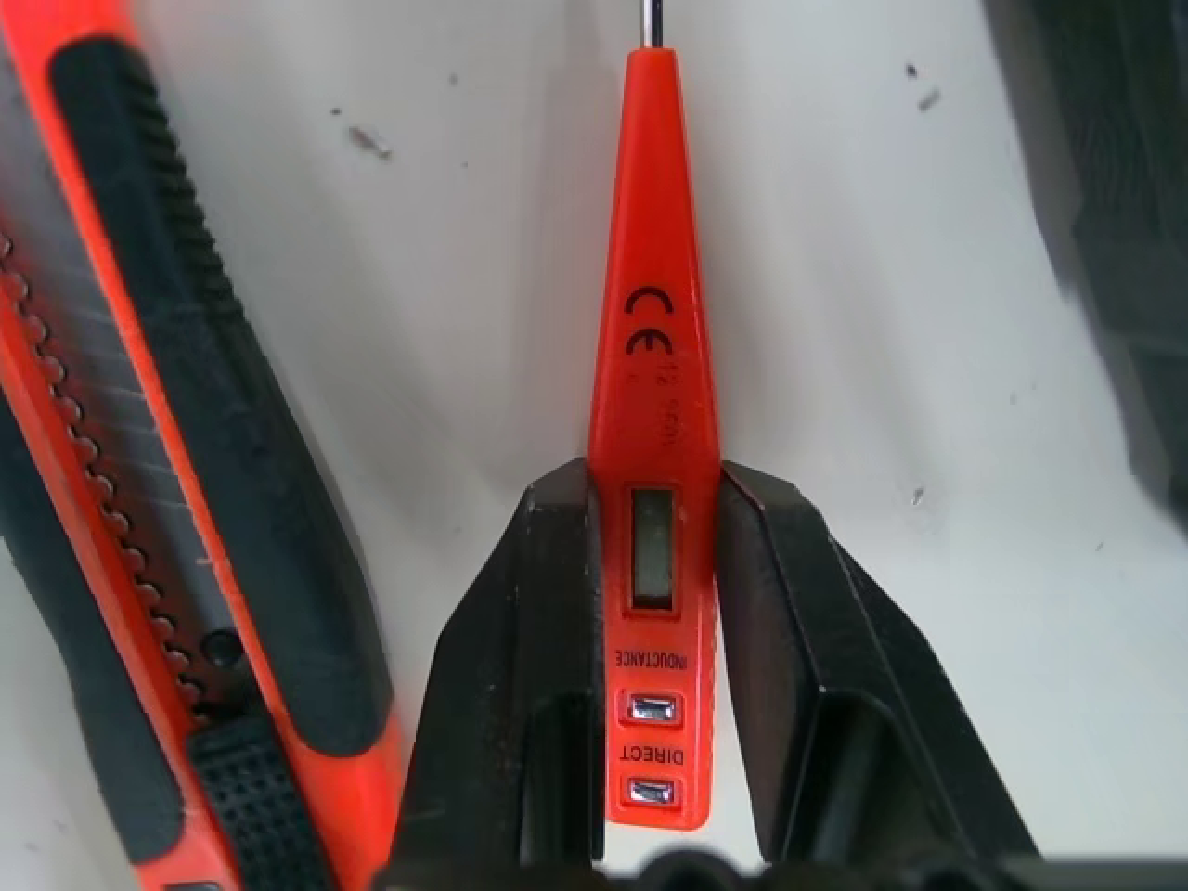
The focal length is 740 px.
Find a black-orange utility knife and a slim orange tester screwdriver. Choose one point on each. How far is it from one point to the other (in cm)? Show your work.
Black-orange utility knife: pixel (169, 466), depth ≈ 9.0 cm
Slim orange tester screwdriver: pixel (652, 370), depth ≈ 8.9 cm
Offset in the image plane ≈ 6.1 cm
Depth offset = 9.0 − 8.9 = 0.1 cm
Straight-line distance = √(offset in the image plane² + depth offset²) = √(6.1² + 0.1²) = 6.1 cm
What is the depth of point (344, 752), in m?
0.097
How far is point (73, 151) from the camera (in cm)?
7.8
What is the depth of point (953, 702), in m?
0.063
